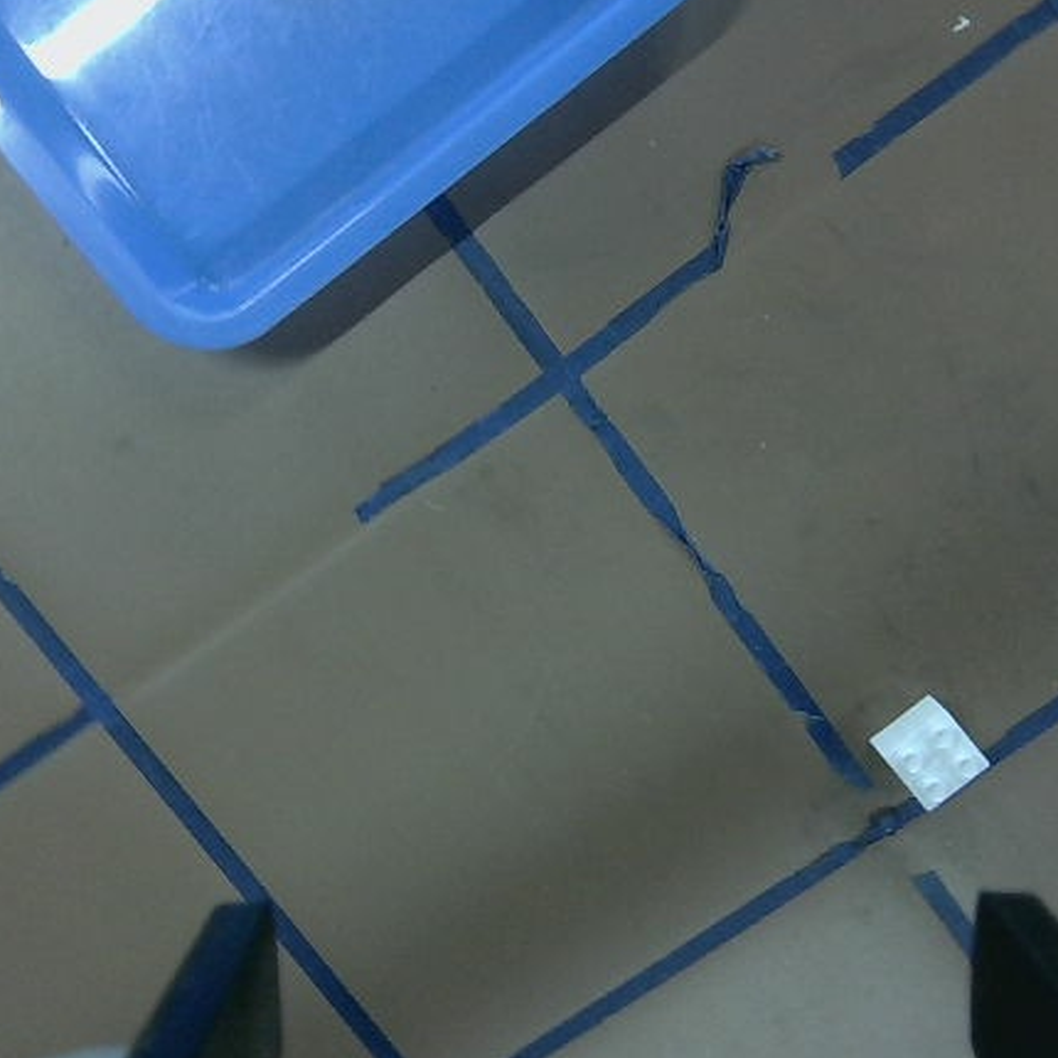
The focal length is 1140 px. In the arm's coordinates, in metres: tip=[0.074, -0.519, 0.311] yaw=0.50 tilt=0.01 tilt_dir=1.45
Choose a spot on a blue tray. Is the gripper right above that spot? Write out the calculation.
Blue tray: at (230, 104)
Spot straight below the gripper: (559, 575)
Error right in the picture ≈ -0.125 m
Error up in the picture ≈ 0.190 m
Picture right, in the arm's axes = (cos(yaw), sin(yaw)) = (cos(0.50), sin(0.50)) = (0.878, 0.479)
Picture up, in the arm's axes = (-sin(yaw), cos(yaw)) = (-0.479, 0.878)
Move = error right · picture right + error up · picture up = -0.125 · (0.878, 0.479) + 0.190 · (-0.479, 0.878) = (-0.201, 0.107) m
Target = tip + move = (0.074, -0.519) + (-0.201, 0.107) = (-0.127, -0.412) m
Length of the move = √((-0.201)² + 0.107²) = 0.228 m
Lined up (within 0.02 m)? 0.228 ≥ 0.02, so no
